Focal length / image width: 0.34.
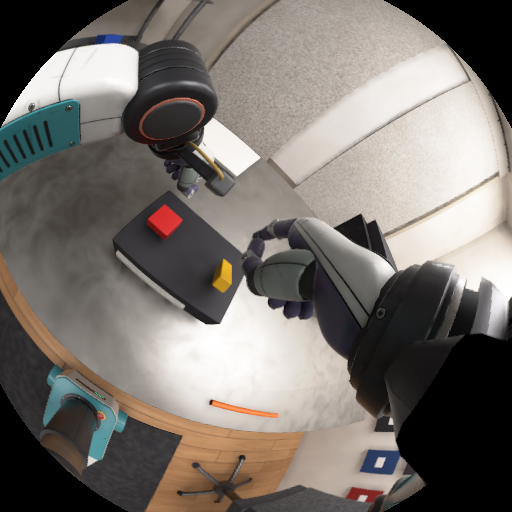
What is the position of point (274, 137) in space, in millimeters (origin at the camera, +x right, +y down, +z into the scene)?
(128, -821, 994)

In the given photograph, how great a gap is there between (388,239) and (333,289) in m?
1.73

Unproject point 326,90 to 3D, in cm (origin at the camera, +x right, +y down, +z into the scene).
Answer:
(42.8, -100.4, 63.5)

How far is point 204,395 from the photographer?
21.4cm

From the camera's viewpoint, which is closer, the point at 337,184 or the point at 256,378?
the point at 256,378

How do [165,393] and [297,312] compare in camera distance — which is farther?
[165,393]

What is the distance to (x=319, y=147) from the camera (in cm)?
96.0

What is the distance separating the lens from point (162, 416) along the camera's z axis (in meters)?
0.56

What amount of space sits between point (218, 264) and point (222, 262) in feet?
0.03

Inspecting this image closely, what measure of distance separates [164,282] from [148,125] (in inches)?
6.63

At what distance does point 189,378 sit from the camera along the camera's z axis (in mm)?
215

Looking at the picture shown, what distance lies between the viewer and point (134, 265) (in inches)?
7.22

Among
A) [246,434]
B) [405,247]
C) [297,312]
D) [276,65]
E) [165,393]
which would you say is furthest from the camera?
[405,247]

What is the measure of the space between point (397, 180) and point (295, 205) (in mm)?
941

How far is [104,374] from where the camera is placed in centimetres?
13.4

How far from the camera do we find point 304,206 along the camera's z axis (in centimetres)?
68.7

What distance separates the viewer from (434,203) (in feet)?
2.55

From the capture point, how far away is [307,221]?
112 mm

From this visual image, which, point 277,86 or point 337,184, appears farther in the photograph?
point 337,184

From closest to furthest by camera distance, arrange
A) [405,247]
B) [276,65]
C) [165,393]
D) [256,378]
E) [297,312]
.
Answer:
[297,312] → [165,393] → [256,378] → [276,65] → [405,247]

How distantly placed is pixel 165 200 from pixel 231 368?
0.30 meters

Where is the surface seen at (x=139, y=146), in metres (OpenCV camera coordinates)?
(-0.283, -0.266, 0.291)

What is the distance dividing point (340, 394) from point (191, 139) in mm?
765
